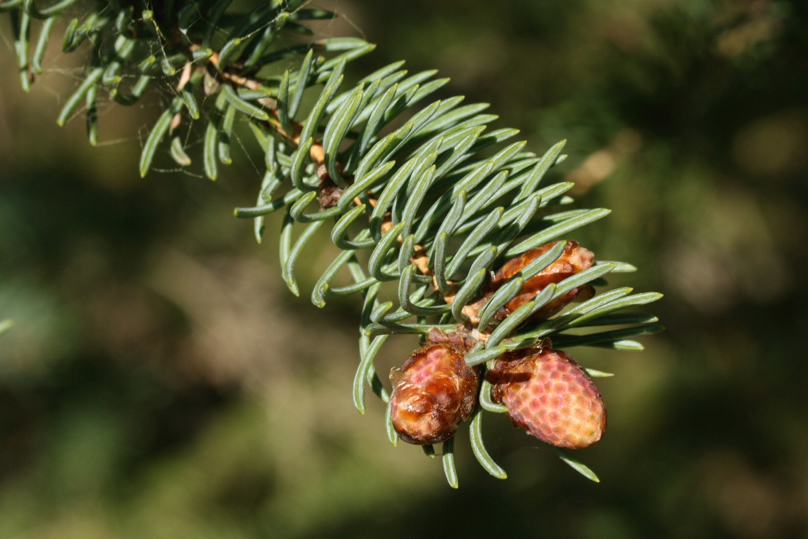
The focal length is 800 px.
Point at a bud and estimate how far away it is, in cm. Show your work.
Position in the image: (549, 397)
Edge pixels: (495, 360), (602, 434)
Size in pixels = sqrt((602 - 495)**2 + (434 - 360)**2) = 130 px
True size ~ 1.3 cm
Depth = focal length * true size / size in pixels = 800 * 1.3 / 130 = 8.0 cm
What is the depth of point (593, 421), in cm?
7.7
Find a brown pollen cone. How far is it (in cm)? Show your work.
Position in the image: (540, 280)
Edge pixels: (464, 311), (593, 259)
Size in pixels = sqrt((593 - 464)**2 + (311 - 259)**2) = 139 px
True size ~ 1.4 cm
Depth = focal length * true size / size in pixels = 800 * 1.4 / 139 = 8.1 cm
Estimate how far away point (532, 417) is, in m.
0.078
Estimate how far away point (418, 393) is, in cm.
7.8
